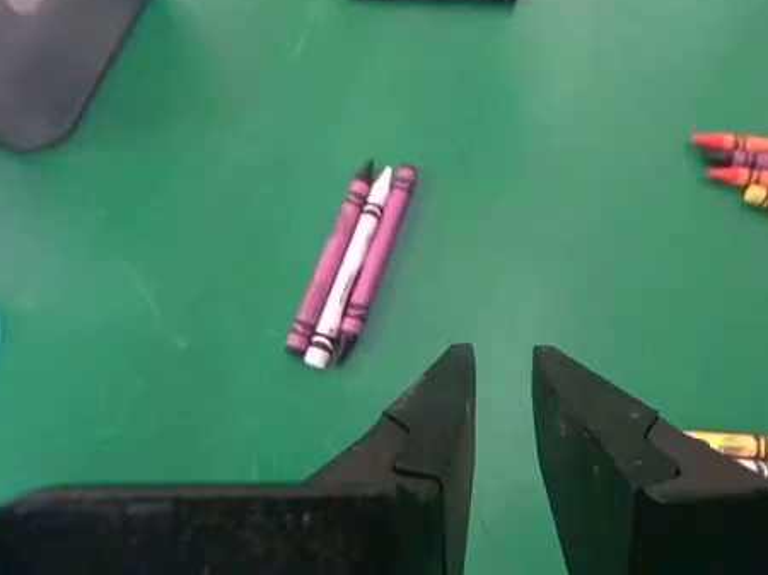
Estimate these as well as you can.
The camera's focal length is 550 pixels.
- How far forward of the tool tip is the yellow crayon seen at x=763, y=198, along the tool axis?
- 159 millimeters
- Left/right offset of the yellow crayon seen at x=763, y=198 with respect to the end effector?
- 135 millimeters to the right
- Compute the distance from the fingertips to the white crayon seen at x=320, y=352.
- 126 millimeters
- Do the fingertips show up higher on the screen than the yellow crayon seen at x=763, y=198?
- no
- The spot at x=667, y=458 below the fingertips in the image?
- yes
